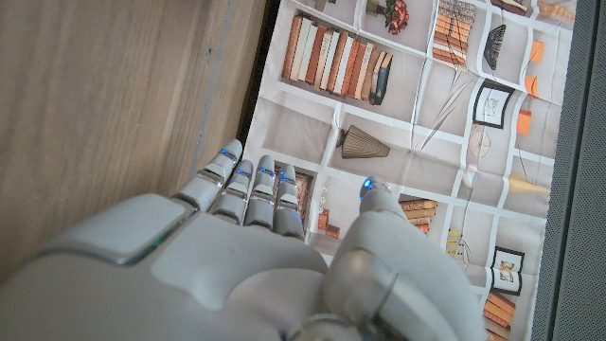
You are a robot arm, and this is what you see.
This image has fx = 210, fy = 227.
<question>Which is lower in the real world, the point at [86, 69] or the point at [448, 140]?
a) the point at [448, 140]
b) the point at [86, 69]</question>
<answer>b</answer>
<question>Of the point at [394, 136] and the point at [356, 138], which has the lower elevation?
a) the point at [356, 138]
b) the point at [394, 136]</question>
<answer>a</answer>
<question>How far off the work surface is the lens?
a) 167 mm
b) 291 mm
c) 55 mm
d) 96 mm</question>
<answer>d</answer>
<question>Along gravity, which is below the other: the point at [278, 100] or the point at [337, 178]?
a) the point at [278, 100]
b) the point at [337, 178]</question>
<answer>a</answer>
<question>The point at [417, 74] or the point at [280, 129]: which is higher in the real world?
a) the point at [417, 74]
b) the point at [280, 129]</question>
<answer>a</answer>
